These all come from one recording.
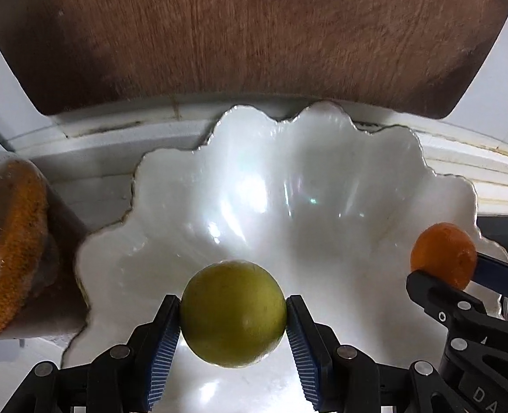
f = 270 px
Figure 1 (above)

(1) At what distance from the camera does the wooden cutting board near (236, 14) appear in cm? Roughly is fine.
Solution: 9 centimeters
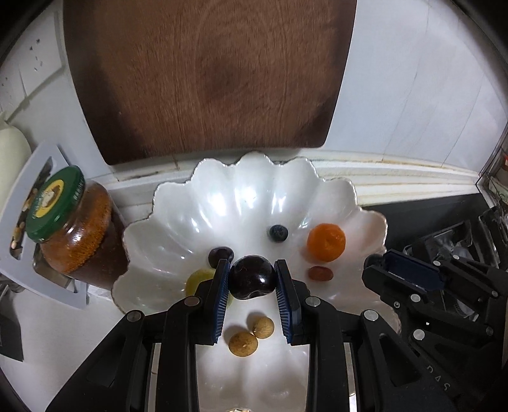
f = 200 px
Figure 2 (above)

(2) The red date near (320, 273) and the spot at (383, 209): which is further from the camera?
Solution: The spot at (383, 209)
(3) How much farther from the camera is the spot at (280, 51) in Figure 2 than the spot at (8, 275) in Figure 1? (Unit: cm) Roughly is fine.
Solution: 5 centimeters
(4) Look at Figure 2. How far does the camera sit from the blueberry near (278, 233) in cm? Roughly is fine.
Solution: 23 centimeters
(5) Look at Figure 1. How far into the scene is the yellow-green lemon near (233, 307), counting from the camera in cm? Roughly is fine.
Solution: 9 centimeters
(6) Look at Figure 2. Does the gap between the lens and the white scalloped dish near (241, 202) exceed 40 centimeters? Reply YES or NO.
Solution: NO
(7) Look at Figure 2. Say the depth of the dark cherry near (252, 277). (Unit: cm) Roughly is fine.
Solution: 10 centimeters
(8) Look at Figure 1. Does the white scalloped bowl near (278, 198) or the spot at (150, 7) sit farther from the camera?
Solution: The white scalloped bowl near (278, 198)
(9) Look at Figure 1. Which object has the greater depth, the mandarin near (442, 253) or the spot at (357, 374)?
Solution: The mandarin near (442, 253)
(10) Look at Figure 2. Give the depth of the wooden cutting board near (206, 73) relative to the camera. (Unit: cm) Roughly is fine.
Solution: 13 centimeters
